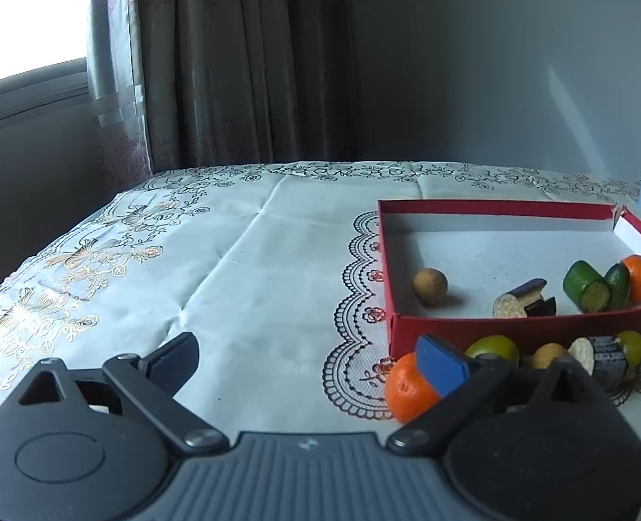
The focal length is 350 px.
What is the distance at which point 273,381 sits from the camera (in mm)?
201

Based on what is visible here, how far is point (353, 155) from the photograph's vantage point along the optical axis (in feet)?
4.35

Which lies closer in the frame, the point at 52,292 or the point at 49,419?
the point at 49,419

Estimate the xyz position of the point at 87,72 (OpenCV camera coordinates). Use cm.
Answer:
(-51.6, -41.8, 57.9)

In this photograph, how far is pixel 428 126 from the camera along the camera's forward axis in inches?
44.53

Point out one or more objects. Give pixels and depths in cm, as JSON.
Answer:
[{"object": "brown round fruit", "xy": [430, 286], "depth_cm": 24.4}, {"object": "red box", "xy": [509, 328], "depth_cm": 18.2}, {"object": "curtain", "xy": [233, 59], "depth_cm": 73.1}]

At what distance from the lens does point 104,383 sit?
8.1cm

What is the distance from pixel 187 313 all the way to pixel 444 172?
45.5cm

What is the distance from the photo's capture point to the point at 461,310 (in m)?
0.24

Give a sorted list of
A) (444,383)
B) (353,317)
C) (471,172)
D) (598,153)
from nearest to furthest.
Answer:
(444,383)
(353,317)
(471,172)
(598,153)

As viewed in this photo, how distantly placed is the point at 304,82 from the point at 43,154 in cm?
82.8

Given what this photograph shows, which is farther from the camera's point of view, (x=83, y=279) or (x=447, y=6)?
(x=447, y=6)

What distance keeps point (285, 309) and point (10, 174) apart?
0.71m

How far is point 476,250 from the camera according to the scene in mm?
316

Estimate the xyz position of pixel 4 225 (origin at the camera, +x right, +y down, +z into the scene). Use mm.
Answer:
(-668, -69, 525)

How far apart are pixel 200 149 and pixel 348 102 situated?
719mm

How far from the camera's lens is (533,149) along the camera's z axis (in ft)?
3.12

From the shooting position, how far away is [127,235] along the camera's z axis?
396mm
